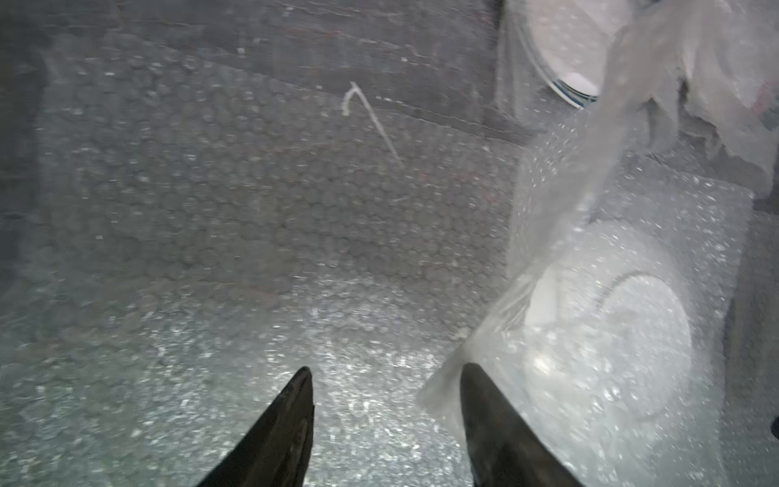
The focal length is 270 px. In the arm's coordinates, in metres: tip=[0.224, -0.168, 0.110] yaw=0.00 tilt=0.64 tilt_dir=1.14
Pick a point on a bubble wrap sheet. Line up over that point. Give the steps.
Bubble wrap sheet: pixel (236, 246)
Where the gripper would land: (347, 331)
Error right in the image: about -0.071 m
Error up in the image: about 0.054 m
Image right, in the arm's axes = (cos(yaw), sin(yaw)) = (cos(0.00), sin(0.00)) = (1.000, 0.000)
Image up, in the arm's axes = (-sin(yaw), cos(yaw)) = (0.000, 1.000)
Move = error right * image right + error up * image up = -0.071 * (1.000, 0.000) + 0.054 * (0.000, 1.000) = (-0.071, 0.054) m
Goal = tip + move = (0.224, -0.168) + (-0.071, 0.054) = (0.153, -0.114) m
Length of the move = sqrt((-0.071)^2 + 0.054^2) = 0.089 m
Lined up before moving (within 0.02 m)? 0.089 >= 0.02, so no
